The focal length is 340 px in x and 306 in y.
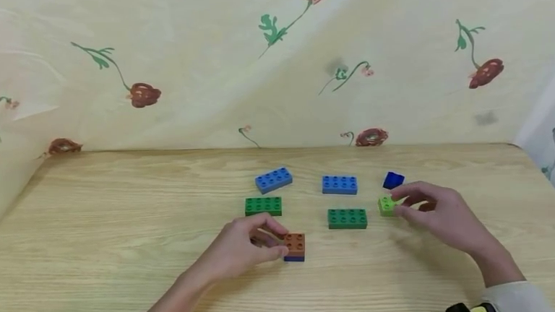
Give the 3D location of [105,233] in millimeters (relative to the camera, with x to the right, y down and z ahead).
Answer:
(-286, 142, 611)

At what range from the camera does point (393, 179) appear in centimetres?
63.5

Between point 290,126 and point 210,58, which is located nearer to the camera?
point 210,58

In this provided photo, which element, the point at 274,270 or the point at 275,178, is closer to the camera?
the point at 274,270

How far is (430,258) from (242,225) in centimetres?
29.9

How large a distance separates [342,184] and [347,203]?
3.9 cm

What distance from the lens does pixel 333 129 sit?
696 millimetres

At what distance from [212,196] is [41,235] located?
11.08 inches

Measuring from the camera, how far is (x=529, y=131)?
66.1cm

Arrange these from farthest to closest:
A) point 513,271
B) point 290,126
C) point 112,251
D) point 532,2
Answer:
1. point 290,126
2. point 112,251
3. point 532,2
4. point 513,271

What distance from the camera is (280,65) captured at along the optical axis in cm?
55.0

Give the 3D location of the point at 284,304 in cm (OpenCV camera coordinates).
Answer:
(1.1, 23.1, 50.5)

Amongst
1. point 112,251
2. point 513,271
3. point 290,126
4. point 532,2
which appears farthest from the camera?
point 290,126

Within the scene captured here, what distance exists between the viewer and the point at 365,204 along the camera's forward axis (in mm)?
613

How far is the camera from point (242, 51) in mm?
528

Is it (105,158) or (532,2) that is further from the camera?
(105,158)

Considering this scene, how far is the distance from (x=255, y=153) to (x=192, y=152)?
13.2 cm

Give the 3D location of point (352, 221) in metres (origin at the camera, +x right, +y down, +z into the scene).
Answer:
(0.127, 0.121, 0.580)

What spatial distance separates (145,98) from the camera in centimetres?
61.7

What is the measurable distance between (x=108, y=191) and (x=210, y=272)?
0.334 m

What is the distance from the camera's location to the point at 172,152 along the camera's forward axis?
740 mm

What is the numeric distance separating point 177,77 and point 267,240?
13.05 inches

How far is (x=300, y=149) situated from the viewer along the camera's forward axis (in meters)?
0.737
